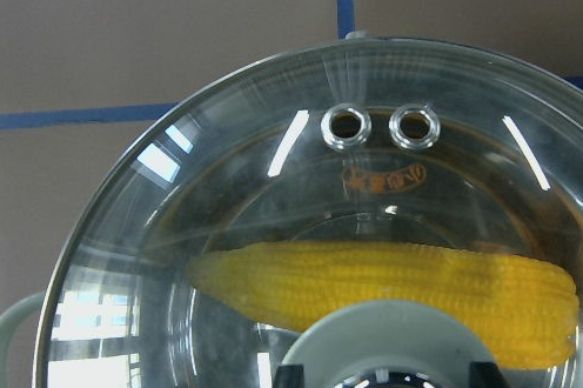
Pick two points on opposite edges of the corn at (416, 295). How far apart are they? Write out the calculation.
True size: about 16.9 cm
Opposite edges: (199, 257), (577, 323)
Apparent size = sqrt((577 - 199)^2 + (323 - 257)^2) = 384 px
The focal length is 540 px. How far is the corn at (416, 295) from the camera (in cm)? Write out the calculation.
Depth = focal length * true size / apparent size = 540 * 16.9 / 384 = 23.8 cm
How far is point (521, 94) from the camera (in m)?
0.199
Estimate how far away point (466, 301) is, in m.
0.231
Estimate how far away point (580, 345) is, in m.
0.233
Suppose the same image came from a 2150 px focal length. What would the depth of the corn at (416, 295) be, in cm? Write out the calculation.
Depth = focal length * true size / apparent size = 2150 * 16.9 / 384 = 94.6 cm
